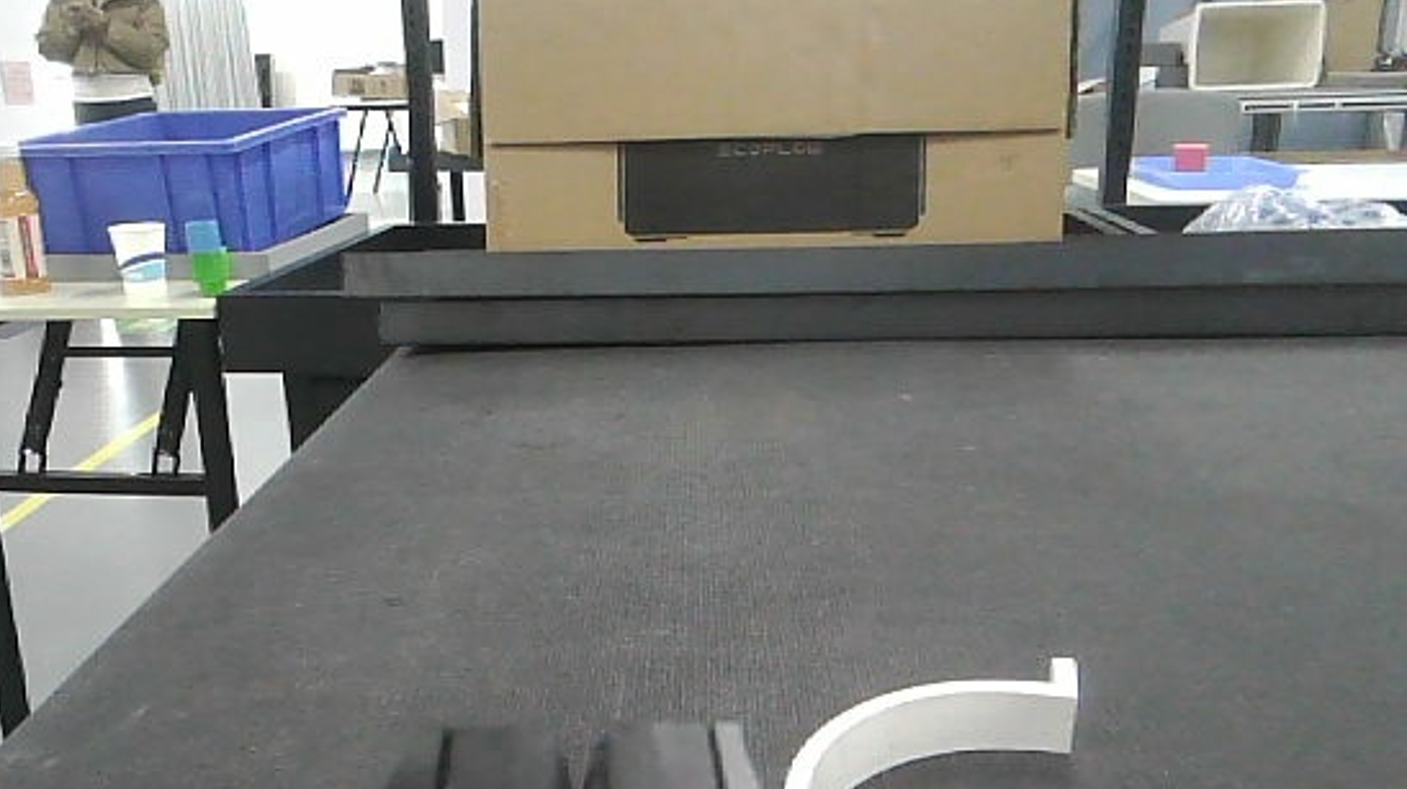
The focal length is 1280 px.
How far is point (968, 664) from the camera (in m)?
0.51
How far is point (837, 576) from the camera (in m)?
0.59
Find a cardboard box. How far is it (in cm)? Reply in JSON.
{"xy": [695, 104], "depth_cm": 102.0}
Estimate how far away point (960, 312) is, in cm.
102.1
